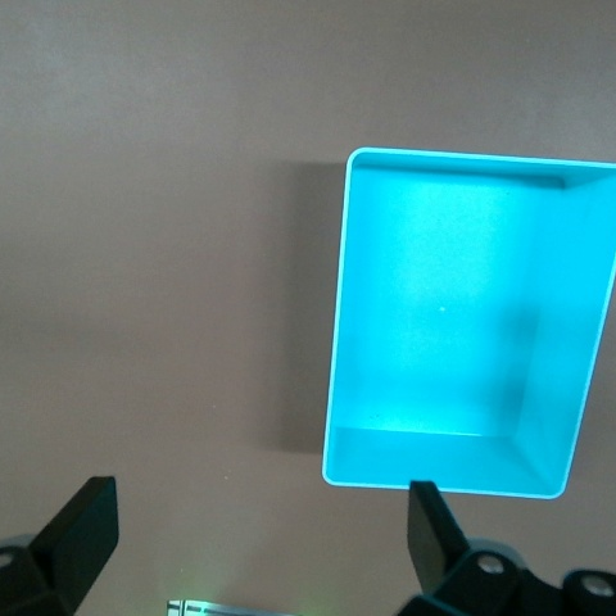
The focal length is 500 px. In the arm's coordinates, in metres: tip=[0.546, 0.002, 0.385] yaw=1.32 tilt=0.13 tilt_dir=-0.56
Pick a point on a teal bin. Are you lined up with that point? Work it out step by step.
Teal bin: pixel (479, 259)
Spot straight below the gripper: (301, 278)
Error right in the picture ≈ 0.190 m
Error up in the picture ≈ 0.020 m
Picture right, in the arm's axes = (cos(yaw), sin(yaw)) = (cos(1.32), sin(1.32)) = (0.248, 0.969)
Picture up, in the arm's axes = (-sin(yaw), cos(yaw)) = (-0.969, 0.248)
Move = error right × picture right + error up × picture up = 0.190 × (0.248, 0.969) + 0.020 × (-0.969, 0.248) = (0.028, 0.189) m
Target = tip + move = (0.546, 0.002) + (0.028, 0.189) = (0.574, 0.191) m
Distance to move = √(0.028² + 0.189²) = 0.191 m
Lined up (within 0.02 m)? 0.191 ≥ 0.02, so no
